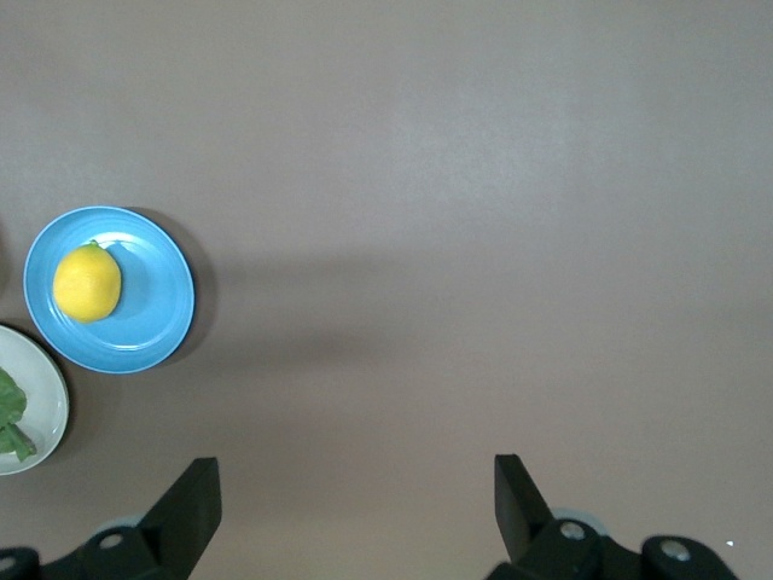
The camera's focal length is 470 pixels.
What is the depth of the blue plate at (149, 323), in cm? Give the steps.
Physical span ≈ 19.8 cm
Edges: (24, 290), (193, 290)
Apparent span = 193 - 24 = 169 px
Depth = focal length × physical span / apparent span = 470 × 19.8 / 169 = 55.1 cm
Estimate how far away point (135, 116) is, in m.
0.53
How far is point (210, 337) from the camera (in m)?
0.57
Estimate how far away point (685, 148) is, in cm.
52.1
